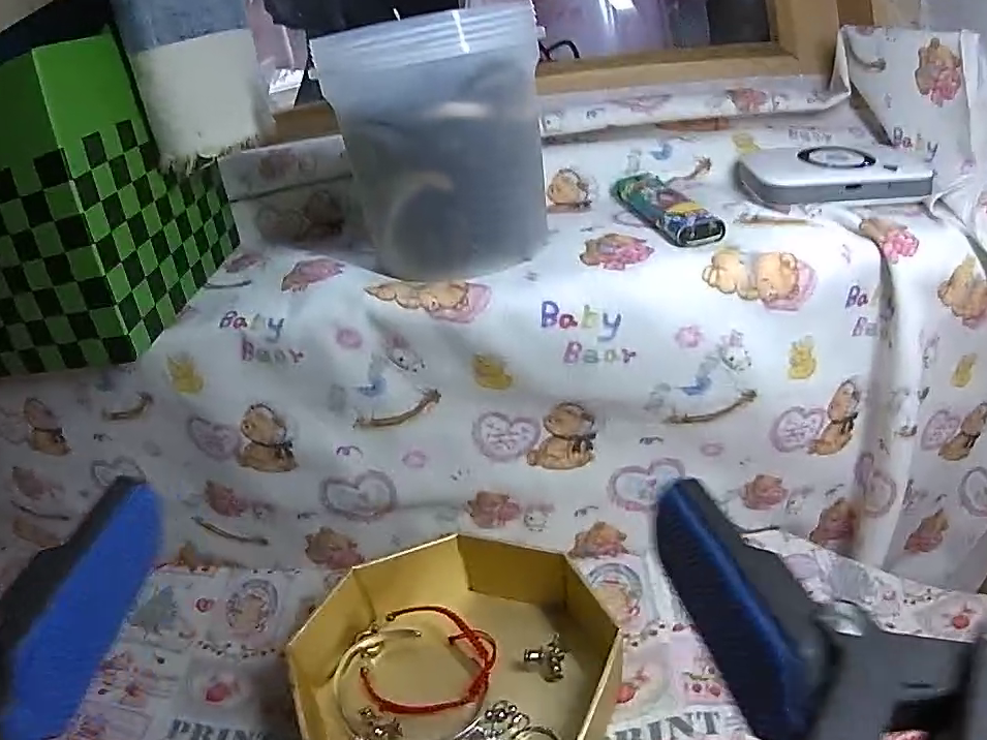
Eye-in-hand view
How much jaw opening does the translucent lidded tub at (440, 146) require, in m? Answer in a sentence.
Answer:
The translucent lidded tub at (440, 146) is approximately 0.077 meters in width.
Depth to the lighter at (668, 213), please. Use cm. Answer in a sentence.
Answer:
The distance between the lens and the lighter at (668, 213) is 24.9 centimeters.
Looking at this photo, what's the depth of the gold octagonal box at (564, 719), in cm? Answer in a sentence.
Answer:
From where the picture was taken, the gold octagonal box at (564, 719) is about 19.9 centimeters away.
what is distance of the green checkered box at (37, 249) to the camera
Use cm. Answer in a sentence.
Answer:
Along the camera's viewing axis, the green checkered box at (37, 249) is 22.3 centimeters out.
